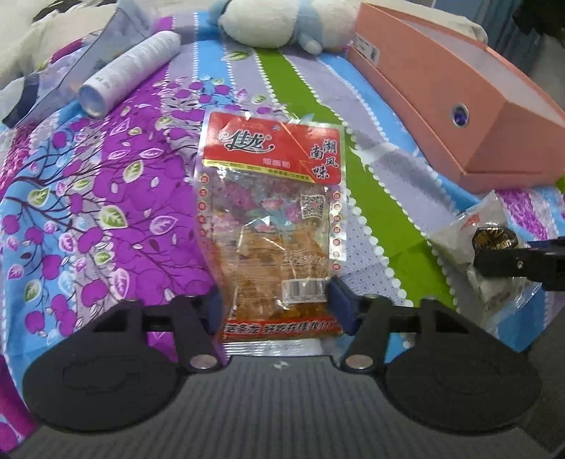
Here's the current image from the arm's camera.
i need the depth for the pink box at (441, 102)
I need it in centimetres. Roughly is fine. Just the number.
22

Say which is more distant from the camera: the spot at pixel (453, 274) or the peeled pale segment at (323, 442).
No peeled pale segment in this image

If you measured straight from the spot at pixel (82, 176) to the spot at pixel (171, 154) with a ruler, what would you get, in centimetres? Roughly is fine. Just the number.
9

